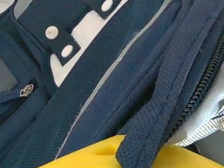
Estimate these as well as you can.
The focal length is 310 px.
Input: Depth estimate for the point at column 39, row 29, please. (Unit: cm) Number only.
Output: 26.1
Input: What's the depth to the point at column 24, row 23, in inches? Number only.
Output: 10.7
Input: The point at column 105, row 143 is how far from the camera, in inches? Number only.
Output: 3.4
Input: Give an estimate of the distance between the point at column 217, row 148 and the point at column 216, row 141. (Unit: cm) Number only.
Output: 0.5
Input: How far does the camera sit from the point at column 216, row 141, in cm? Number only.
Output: 27.5
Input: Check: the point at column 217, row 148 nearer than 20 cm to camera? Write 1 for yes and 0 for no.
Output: 0
